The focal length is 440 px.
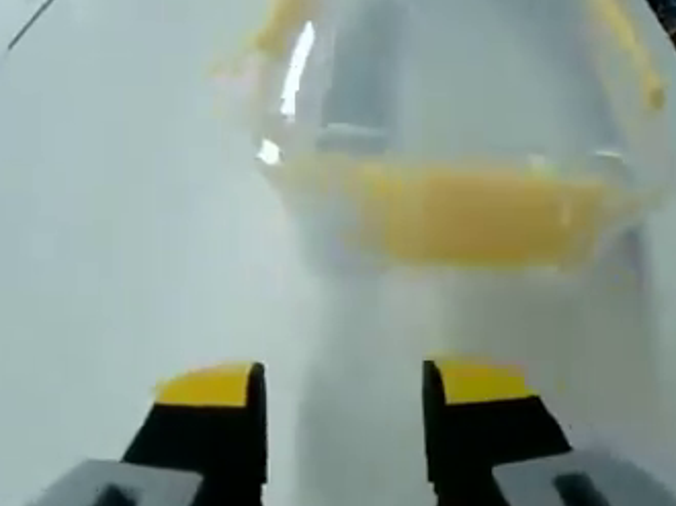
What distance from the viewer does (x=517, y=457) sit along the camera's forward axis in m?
0.07

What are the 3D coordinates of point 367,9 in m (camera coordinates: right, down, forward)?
(0.020, -0.160, 0.254)

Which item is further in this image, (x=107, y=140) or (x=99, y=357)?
(x=107, y=140)

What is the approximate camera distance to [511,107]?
211 mm

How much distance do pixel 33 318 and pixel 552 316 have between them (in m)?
0.24

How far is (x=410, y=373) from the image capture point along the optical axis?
0.16 metres

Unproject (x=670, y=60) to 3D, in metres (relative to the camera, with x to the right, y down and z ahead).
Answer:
(0.249, -0.125, 0.225)

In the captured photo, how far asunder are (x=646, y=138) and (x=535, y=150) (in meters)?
0.08

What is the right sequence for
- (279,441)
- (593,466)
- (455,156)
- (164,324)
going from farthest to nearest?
(455,156) > (164,324) > (279,441) > (593,466)

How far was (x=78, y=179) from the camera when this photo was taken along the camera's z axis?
0.21 m

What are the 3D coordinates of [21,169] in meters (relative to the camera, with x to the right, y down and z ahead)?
(-0.198, -0.041, 0.214)

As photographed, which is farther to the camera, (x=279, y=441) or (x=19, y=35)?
(x=19, y=35)

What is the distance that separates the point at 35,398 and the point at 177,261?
100mm

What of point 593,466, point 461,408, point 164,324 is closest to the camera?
point 593,466

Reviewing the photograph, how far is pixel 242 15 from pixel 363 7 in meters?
0.09

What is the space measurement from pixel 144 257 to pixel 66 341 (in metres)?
0.06

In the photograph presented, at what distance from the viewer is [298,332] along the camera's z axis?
0.558 feet

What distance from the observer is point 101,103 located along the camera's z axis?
0.23 metres

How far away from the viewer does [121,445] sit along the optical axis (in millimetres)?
151

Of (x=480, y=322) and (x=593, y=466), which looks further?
(x=480, y=322)

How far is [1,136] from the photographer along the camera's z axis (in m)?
0.23

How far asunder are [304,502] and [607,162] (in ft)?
0.69

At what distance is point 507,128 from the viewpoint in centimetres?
20.5
